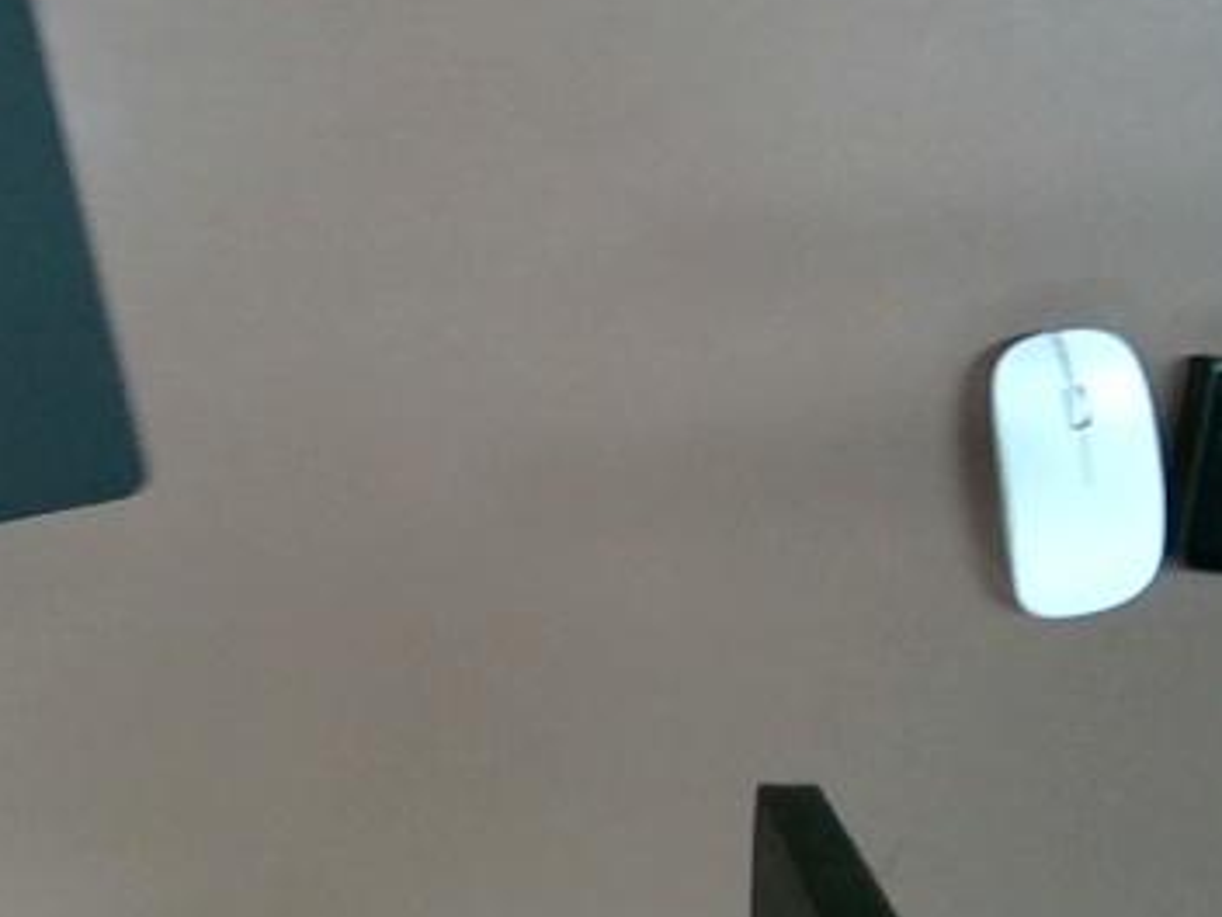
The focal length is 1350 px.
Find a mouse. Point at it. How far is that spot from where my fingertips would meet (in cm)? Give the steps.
Where the fingertips would meet: pixel (357, 857), depth ≈ 16.4 cm
Mouse: pixel (1074, 404), depth ≈ 49.9 cm
Forward = object depth − fingertip depth = 49.9 − 16.4 = 33.5 cm
Right of the fingertips ≈ 24.6 cm
Down from the fingertips ≈ -4.1 cm
Total distance = √(forward² + right² + down²) = √(33.5² + 24.6² + (-4.1)²) = 41.8 cm
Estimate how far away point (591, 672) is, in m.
0.533
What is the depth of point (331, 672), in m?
0.532
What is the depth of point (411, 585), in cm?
52.6
